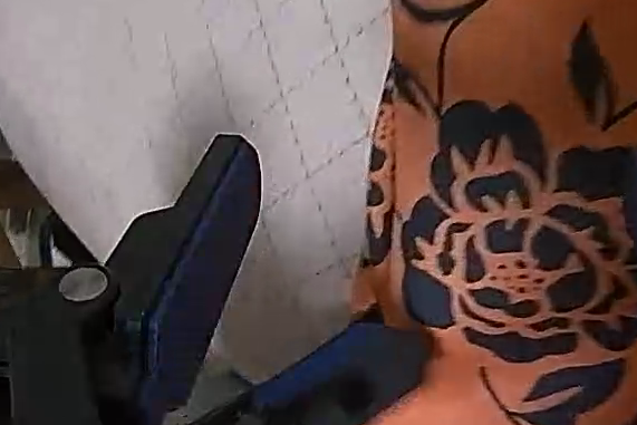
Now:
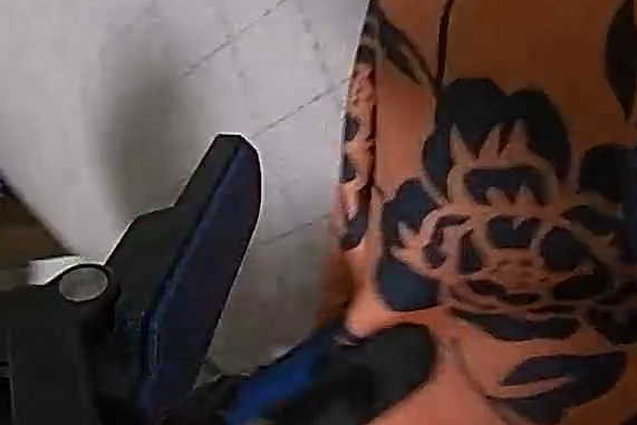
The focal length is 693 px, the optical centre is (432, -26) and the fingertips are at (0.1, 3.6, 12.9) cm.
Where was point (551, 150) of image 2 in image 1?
[531, 155]
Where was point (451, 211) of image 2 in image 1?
[457, 219]
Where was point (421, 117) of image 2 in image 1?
[427, 141]
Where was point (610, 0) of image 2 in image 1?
[572, 24]
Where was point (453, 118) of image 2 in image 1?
[453, 139]
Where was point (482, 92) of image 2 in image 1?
[473, 112]
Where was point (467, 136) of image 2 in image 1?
[464, 152]
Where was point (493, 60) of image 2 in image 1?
[481, 84]
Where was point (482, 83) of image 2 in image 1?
[473, 104]
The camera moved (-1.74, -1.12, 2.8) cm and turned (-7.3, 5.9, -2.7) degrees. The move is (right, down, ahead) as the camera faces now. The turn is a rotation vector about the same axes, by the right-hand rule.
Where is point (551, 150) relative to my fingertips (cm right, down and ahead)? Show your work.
Same point in image 1: (531, 155)
Lens distortion: small
Corrected for the turn = (531, 155) rotated by (7.3, -5.9, 2.7) degrees = (451, 65)
Shift in x = 451 - 551 = -100 px
Pixels from centre = 451 - 432 = 19 px
Depth = (focal length * move right - pixels from centre * move ahead) / shift = (693 * (-1.74) - 19 * 2.8) / (-100) = (-1205.82 - 53.2) / (-100) = -1259.02 / (-100) = 12.6 cm
Right of the camera = (x - centre x) * depth / focal length = (551 - 432) * 12.6 / 693 = 2.2 cm
Down from the camera = (y - centre y) * depth / focal length = (150 - (-26)) * 12.6 / 693 = 3.2 cm
Offset = (right, down, depth) - fingertips = (2.2, 3.2, 12.6) - (0.1, 3.6, 12.9) = (2.1, -0.4, -0.3) cm
Between the fingers? maybe
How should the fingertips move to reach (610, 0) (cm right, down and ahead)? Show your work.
Same point in image 1: (572, 24)
Lens distortion: small
Corrected for the turn = (572, 24) rotated by (7.3, -5.9, 2.7) degrees = (498, -60)
Shift in x = 498 - 610 = -112 px
Pixels from centre = 498 - 432 = 66 px
Depth = (focal length * move right - pixels from centre * move ahead) / shift = (693 * (-1.74) - 66 * 2.8) / (-112) = (-1205.82 - 184.8) / (-112) = -1390.62 / (-112) = 12.4 cm
Right of the camera = (x - centre x) * depth / focal length = (610 - 432) * 12.4 / 693 = 3.2 cm
Down from the camera = (y - centre y) * depth / focal length = (0 - (-26)) * 12.4 / 693 = 0.5 cm
Offset = (right, down, depth) - fingertips = (3.2, 0.5, 12.4) - (0.1, 3.6, 12.9) = (3.1, -3.1, -0.5) cm
Between the fingers? no
